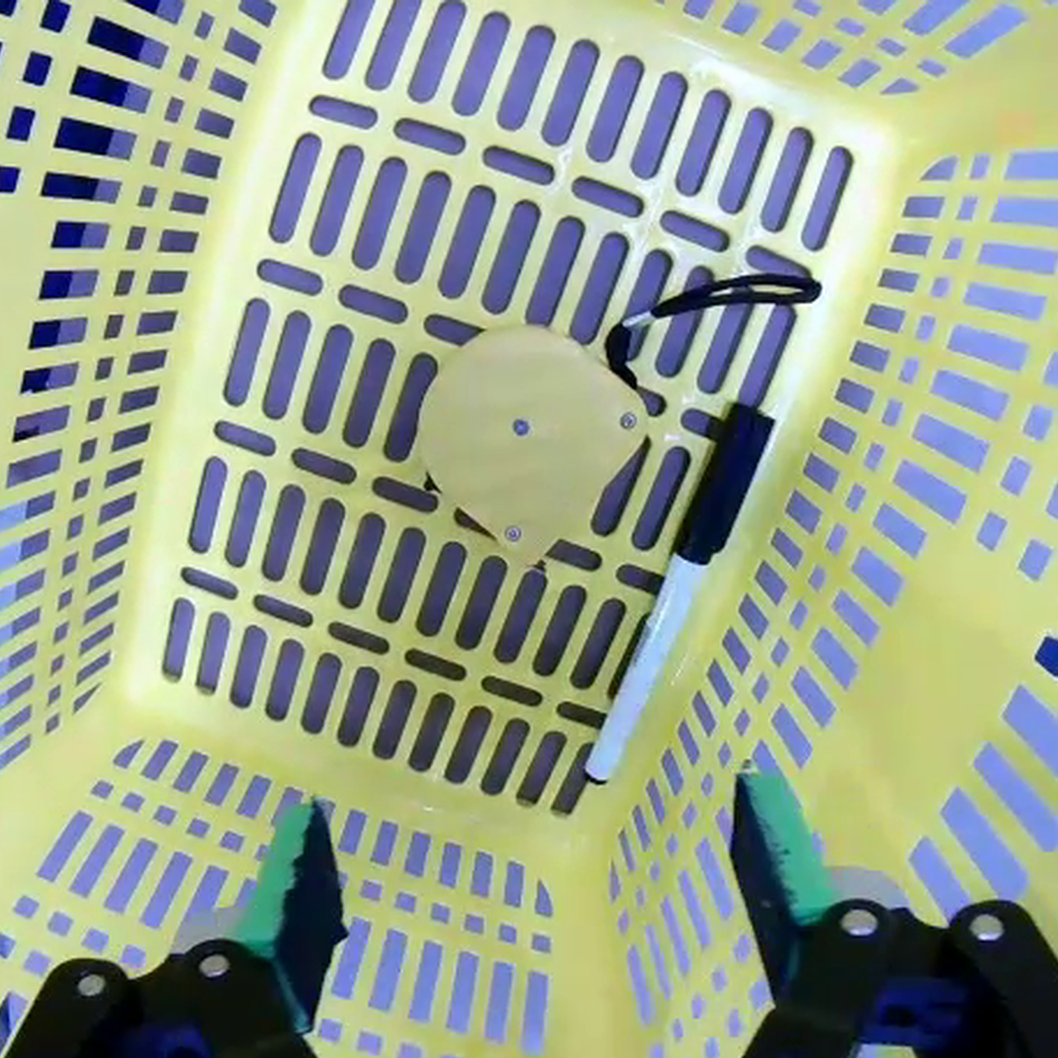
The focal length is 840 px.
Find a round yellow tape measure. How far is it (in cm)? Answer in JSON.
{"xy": [526, 447], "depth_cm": 23.3}
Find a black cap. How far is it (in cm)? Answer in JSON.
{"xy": [728, 482], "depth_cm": 24.4}
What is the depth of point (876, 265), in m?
0.218
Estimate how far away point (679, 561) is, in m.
0.259
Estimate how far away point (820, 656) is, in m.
0.201
